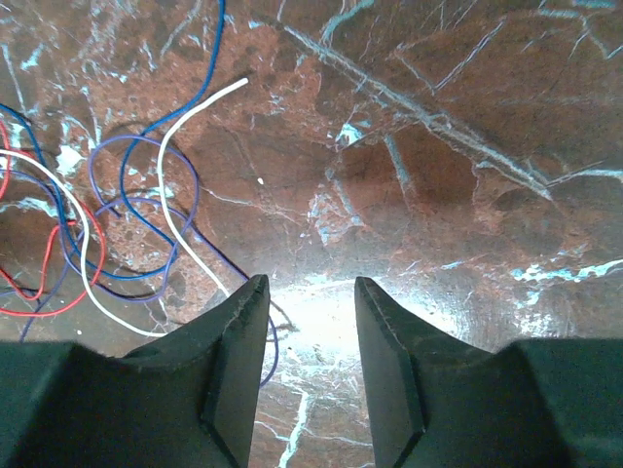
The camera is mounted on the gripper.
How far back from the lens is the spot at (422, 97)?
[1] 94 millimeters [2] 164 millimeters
2
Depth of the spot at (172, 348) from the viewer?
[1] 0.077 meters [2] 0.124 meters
1
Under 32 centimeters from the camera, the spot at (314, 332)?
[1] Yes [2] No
1
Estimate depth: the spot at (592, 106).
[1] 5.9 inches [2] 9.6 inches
1
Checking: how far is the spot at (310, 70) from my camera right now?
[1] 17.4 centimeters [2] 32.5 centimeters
1
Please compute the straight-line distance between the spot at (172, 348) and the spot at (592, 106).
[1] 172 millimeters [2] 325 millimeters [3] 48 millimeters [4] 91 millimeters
1
